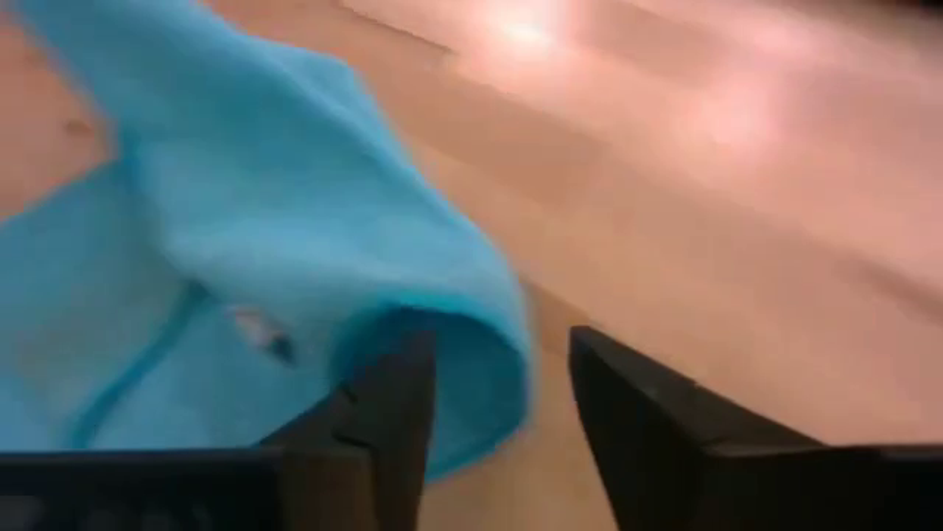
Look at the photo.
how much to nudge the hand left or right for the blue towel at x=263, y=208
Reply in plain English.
Roughly 8.8 cm to the left.
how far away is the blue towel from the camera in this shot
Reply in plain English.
It's roughly 17.7 cm from the lens.
